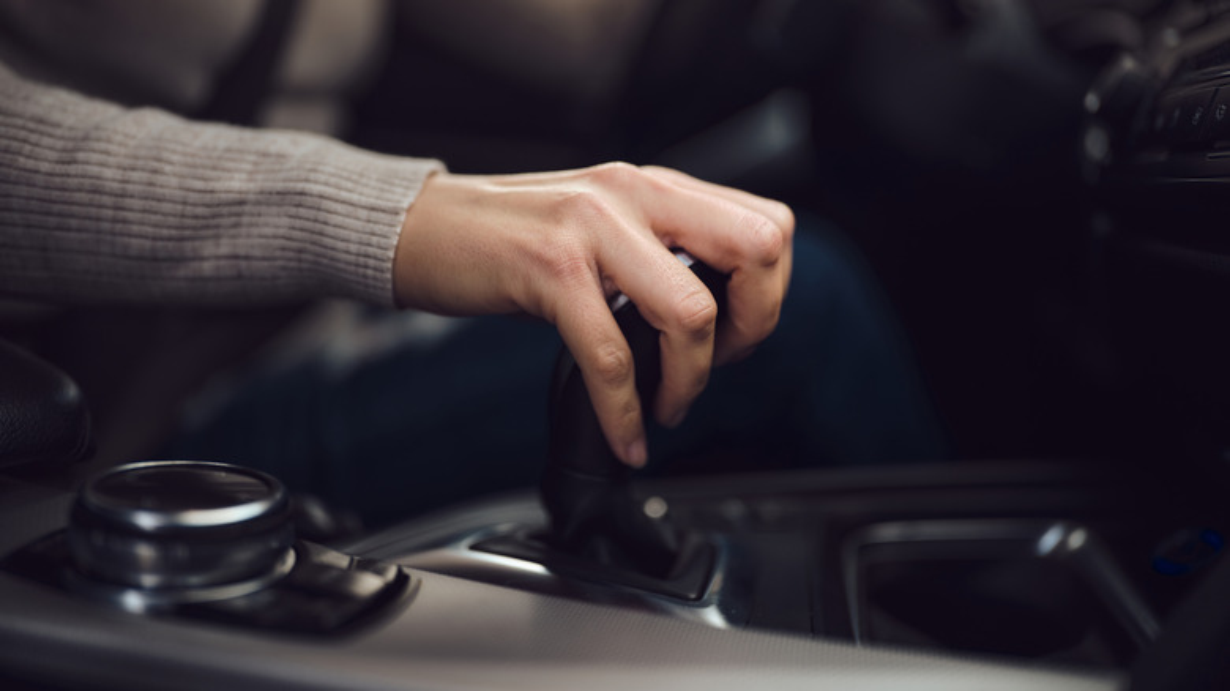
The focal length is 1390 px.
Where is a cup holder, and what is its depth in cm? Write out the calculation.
Location: (994, 590)
Edge pixels: (842, 568), (1151, 612)
Size in the image = √((1151 - 842)² + (612 - 568)²) = 312 px
Physical size ≈ 12.1 cm
Depth = focal length · physical size / size in the image = 1390 · 12.1 / 312 = 53.9 cm
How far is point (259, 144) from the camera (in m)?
0.504
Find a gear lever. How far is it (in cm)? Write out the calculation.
Location: (595, 464)
Edge pixels: (595, 559), (677, 253)
Size in the image = √((677 - 595)² + (559 - 253)²) = 317 px
Physical size ≈ 10.9 cm
Depth = focal length · physical size / size in the image = 1390 · 10.9 / 317 = 47.8 cm
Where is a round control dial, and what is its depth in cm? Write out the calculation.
Location: (180, 526)
Edge pixels: (68, 529), (290, 524)
Size in the image = √((290 - 68)² + (529 - 524)²) = 222 px
Physical size ≈ 5.9 cm
Depth = focal length · physical size / size in the image = 1390 · 5.9 / 222 = 36.9 cm
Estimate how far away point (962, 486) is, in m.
0.619
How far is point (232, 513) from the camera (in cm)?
37.2
